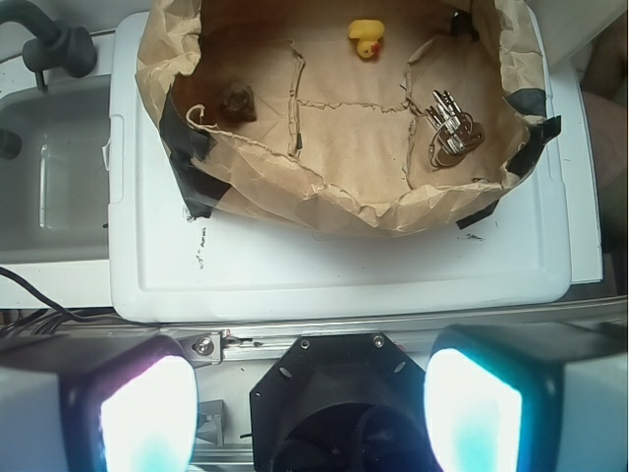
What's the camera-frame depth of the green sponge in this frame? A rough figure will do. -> I don't see any green sponge in this image.
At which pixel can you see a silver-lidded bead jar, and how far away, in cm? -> No silver-lidded bead jar in view, so I can't say.
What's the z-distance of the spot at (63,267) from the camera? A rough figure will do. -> about 30cm
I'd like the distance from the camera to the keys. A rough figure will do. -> about 28cm
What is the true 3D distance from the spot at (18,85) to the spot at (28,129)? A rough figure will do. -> about 5cm
